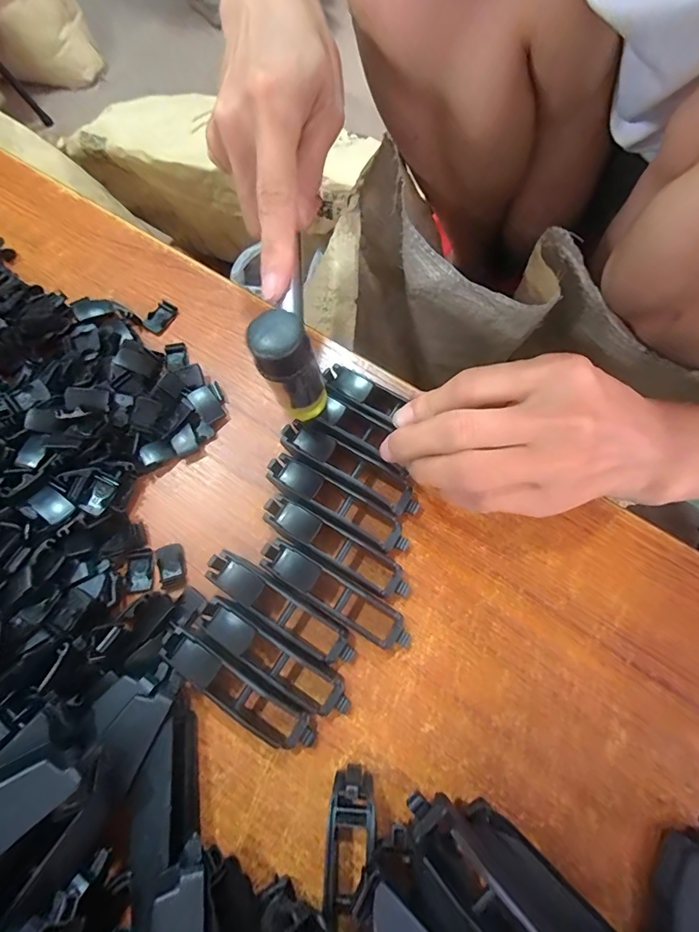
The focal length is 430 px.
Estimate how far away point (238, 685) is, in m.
0.180
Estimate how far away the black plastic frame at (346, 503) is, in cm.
21.1
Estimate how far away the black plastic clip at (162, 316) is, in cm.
25.6
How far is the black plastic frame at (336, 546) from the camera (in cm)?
20.7
